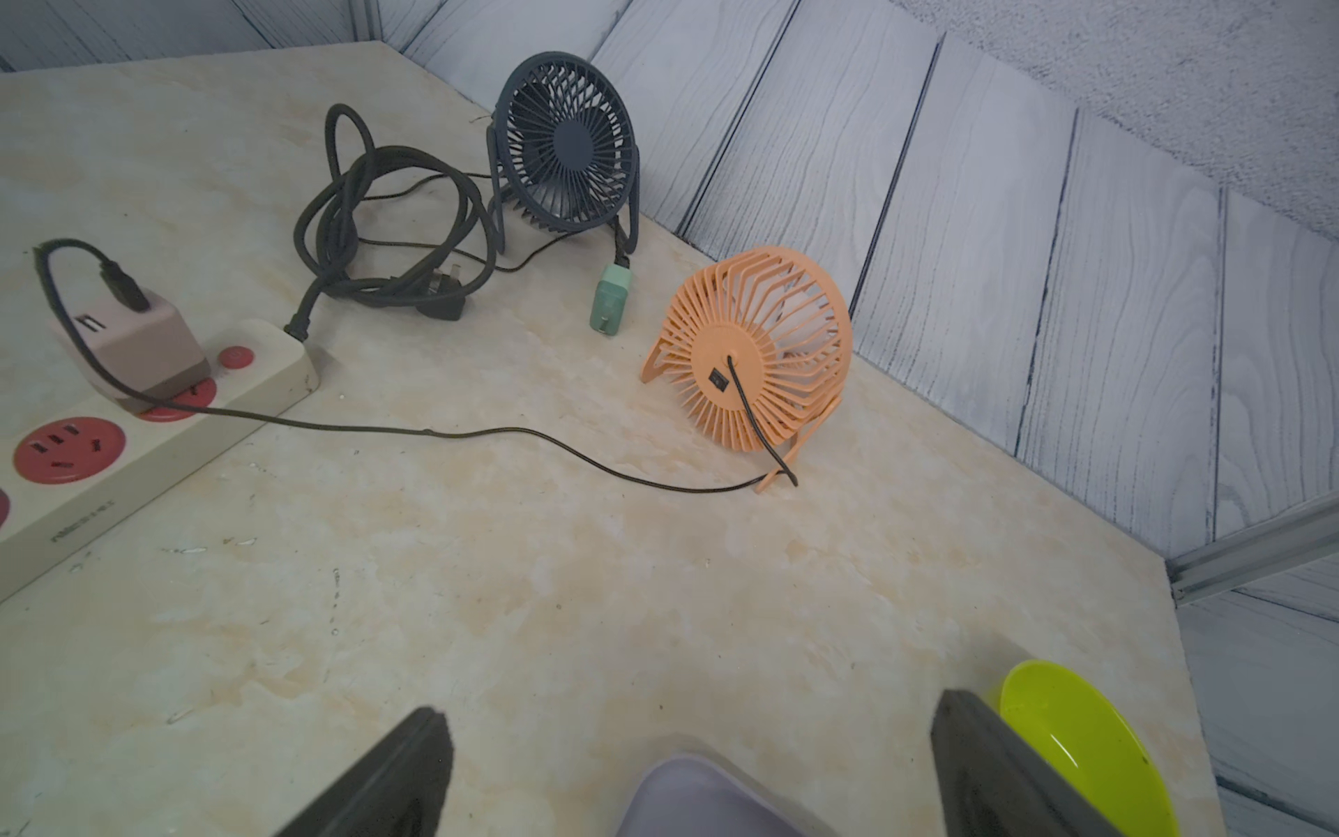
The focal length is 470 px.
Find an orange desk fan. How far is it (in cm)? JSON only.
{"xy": [759, 348], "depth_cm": 31.8}
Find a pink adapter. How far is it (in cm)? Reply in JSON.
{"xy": [131, 340], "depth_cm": 21.9}
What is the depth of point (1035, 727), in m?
0.316
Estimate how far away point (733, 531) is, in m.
0.343
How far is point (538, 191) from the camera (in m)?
0.414
